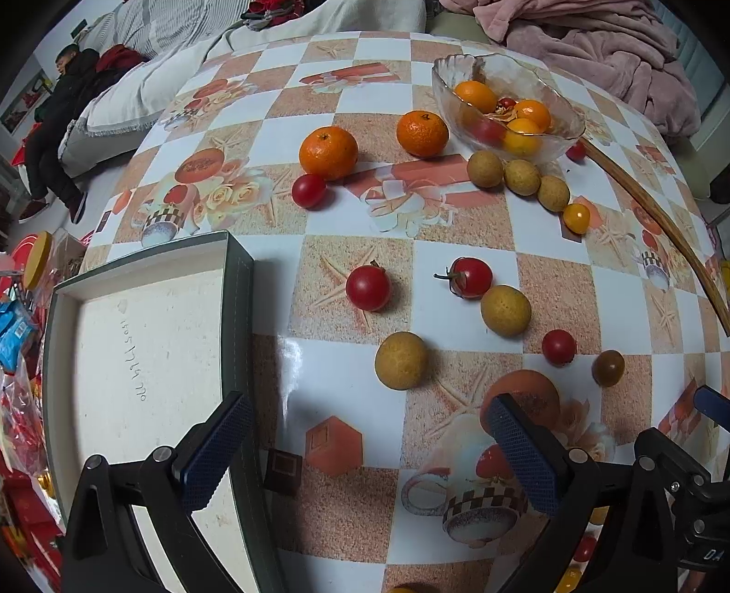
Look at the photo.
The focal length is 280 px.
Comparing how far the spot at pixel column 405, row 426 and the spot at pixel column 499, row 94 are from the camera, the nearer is the spot at pixel column 405, row 426.
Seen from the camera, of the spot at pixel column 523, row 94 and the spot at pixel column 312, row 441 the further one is the spot at pixel column 523, row 94.
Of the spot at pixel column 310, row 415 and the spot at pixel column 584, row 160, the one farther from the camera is the spot at pixel column 584, row 160.
